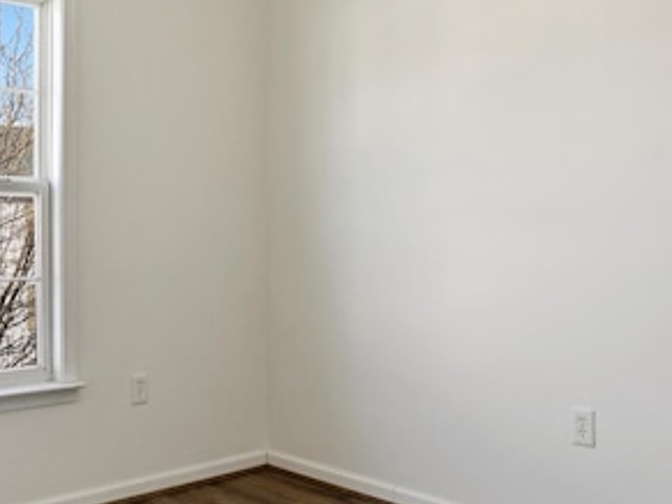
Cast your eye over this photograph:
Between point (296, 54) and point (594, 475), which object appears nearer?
point (594, 475)

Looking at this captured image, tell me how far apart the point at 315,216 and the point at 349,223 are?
234mm

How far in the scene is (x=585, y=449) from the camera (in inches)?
120

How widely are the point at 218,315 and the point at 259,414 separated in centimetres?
57

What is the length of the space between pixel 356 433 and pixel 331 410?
0.18 m

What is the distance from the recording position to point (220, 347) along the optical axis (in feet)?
13.4

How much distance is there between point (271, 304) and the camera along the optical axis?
4.27m

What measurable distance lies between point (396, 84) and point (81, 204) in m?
1.44

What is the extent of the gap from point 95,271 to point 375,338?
1.25 metres

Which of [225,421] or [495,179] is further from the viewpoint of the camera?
[225,421]

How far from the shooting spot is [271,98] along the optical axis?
4230 millimetres

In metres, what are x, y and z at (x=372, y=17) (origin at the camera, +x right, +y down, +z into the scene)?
(0.16, -1.04, 3.74)

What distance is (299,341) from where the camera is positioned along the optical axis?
4120 mm

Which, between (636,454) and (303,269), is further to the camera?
(303,269)

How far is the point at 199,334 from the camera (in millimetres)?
3994

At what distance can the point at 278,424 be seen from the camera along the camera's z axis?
13.9 ft

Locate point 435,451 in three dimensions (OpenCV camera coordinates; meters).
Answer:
(0.40, 0.82, 3.53)

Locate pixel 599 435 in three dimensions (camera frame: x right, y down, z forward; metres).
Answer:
(0.91, 0.64, 3.01)

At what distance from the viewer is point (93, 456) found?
362 centimetres

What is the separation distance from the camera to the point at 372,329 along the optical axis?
377 cm

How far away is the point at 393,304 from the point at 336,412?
635 millimetres
